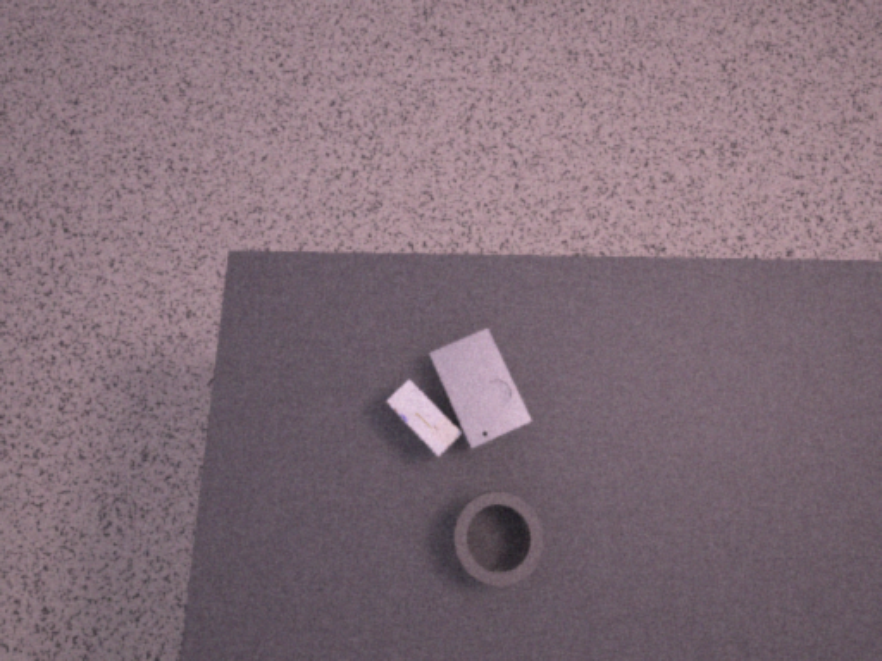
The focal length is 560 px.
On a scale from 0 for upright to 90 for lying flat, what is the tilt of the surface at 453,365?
90°
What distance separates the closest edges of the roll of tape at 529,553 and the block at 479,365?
2.2 in
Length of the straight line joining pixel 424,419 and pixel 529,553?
7.8 in
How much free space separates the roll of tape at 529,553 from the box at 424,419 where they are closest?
2.6 in
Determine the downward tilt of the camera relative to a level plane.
76°
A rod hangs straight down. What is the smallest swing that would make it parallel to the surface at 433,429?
90°
